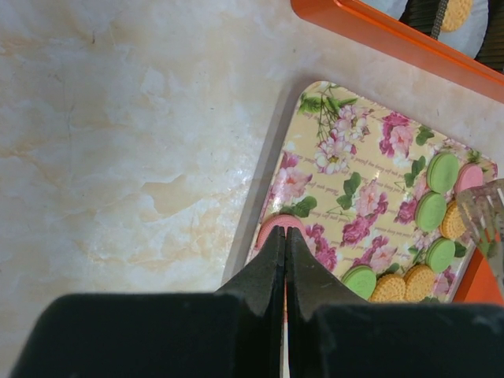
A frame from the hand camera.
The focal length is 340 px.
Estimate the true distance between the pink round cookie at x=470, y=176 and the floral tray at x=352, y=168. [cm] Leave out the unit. 17.4
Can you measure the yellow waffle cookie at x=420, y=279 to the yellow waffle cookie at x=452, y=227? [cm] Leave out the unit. 7.3
